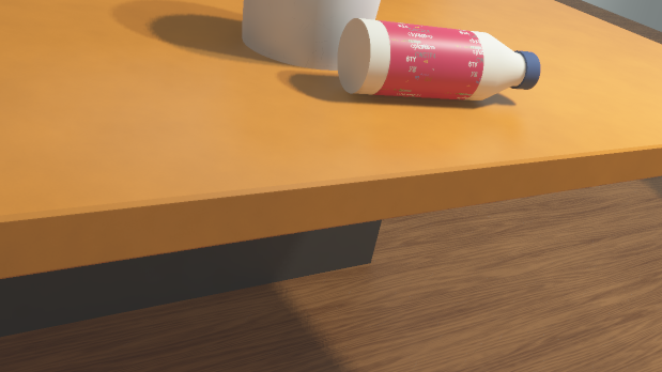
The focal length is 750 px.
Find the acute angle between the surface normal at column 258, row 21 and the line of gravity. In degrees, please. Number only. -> 84
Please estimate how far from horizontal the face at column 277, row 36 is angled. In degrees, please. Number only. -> 84
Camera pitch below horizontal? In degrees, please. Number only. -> 26
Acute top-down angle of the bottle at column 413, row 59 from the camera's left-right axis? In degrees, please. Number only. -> 22
